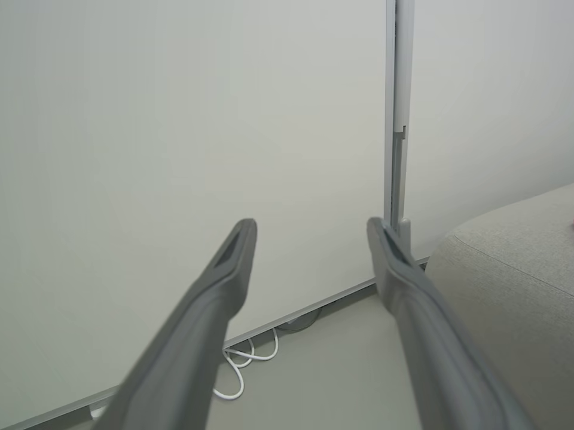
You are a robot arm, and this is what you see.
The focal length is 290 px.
Q1. Which is further off, the seat at x=535, y=298 or the spot at pixel x=435, y=265?
A1. the spot at pixel x=435, y=265

Q2. Which would the camera see as farther away: the spot at pixel x=81, y=327 or the spot at pixel x=427, y=106?
A2. the spot at pixel x=427, y=106

Q3. Of the spot at pixel x=312, y=172 and the spot at pixel x=94, y=215, which has the smaller depth?
A3. the spot at pixel x=94, y=215

Q4. What's the camera depth reading for the spot at pixel x=8, y=131? Round it.
A4. ~45 cm

Q5. How far is the spot at pixel x=61, y=374 from me, looking through this camera? Round it.
A5. ~60 cm

